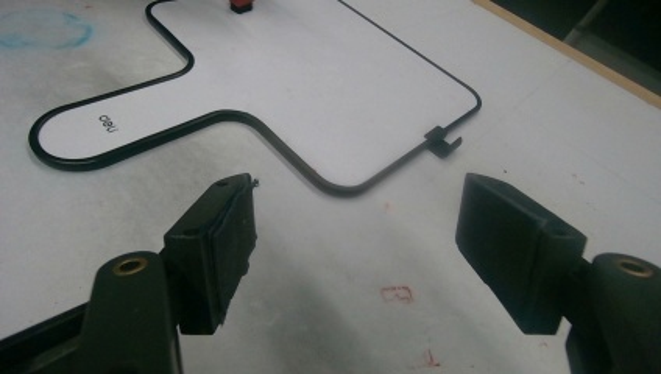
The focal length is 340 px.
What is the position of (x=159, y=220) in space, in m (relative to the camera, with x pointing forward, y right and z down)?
(0.142, -0.071, 0.014)

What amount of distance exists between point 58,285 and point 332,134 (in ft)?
0.452

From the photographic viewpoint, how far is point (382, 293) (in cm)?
14.3

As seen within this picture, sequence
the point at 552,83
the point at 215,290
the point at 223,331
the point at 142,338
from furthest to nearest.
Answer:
the point at 552,83 → the point at 223,331 → the point at 215,290 → the point at 142,338

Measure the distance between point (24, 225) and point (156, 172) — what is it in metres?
0.051

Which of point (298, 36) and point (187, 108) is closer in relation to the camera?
point (187, 108)

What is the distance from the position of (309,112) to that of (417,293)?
0.115 meters

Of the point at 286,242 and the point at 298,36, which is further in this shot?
the point at 298,36

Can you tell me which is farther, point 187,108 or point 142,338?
point 187,108

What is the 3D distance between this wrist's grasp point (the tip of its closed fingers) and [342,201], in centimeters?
5.6

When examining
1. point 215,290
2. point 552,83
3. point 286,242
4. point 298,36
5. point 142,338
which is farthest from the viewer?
point 552,83

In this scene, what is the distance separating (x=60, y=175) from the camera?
144mm

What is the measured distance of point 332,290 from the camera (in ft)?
0.457

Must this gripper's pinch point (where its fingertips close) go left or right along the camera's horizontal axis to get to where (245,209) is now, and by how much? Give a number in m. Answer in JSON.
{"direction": "left", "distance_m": 0.032}

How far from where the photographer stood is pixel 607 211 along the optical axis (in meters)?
0.209

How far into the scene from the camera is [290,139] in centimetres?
18.1

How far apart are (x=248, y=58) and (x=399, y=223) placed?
143 mm

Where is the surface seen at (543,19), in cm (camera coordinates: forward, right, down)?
(143.2, 91.5, -72.0)

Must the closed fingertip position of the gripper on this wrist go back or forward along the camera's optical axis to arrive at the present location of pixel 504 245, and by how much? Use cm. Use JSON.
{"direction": "back", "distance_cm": 3.0}

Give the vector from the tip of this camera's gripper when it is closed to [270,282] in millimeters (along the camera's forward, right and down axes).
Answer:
(23, -33, 30)

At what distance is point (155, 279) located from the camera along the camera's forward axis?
0.063 metres

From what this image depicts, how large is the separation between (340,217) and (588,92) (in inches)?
11.40

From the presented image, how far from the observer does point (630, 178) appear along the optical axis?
0.237m

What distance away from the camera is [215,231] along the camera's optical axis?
2.85 inches

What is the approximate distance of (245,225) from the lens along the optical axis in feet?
0.302

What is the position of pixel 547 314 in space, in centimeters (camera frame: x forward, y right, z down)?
(7.4, 4.8, 2.8)

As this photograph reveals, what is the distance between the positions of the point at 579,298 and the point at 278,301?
0.321 ft
